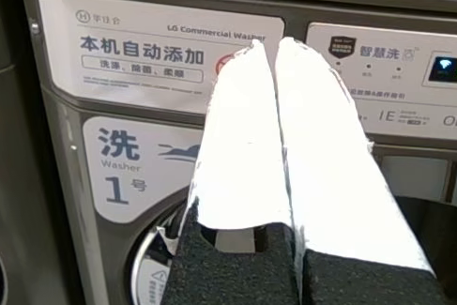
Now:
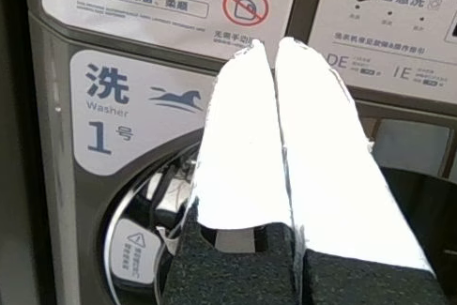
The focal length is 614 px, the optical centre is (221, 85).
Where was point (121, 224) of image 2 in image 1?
[144, 264]
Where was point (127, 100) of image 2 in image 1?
[138, 157]
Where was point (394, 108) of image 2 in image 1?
[384, 146]
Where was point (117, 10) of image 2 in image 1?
[121, 81]
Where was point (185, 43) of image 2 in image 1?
[185, 105]
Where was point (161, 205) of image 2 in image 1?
hidden
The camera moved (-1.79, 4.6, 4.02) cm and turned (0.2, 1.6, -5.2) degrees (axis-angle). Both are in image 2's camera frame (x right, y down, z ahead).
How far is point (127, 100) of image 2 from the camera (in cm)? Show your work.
Same point in image 1: (138, 157)
Lens distortion: small
Without the rotation = (138, 157) rotated by (-0.2, -1.6, 5.2) degrees = (114, 151)
Shift in y = 151 - 100 = 51 px
Pixels from centre = 151 - 85 = 66 px
Depth = (focal length * move down - pixels from centre * move ahead) / shift = (614 * 4.6 - 66 * 4.02) / 51 = (2824.4 - 265.32) / 51 = 2559.08 / 51 = 50.2 cm
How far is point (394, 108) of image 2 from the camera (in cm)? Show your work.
Same point in image 1: (384, 146)
Lens distortion: small
Without the rotation = (384, 146) rotated by (-0.2, -1.6, 5.2) degrees = (360, 161)
Shift in y = 161 - 108 = 53 px
Pixels from centre = 161 - 85 = 76 px
Depth = (focal length * move down - pixels from centre * move ahead) / shift = (614 * 4.6 - 76 * 4.02) / 53 = (2824.4 - 305.52) / 53 = 2518.88 / 53 = 47.5 cm
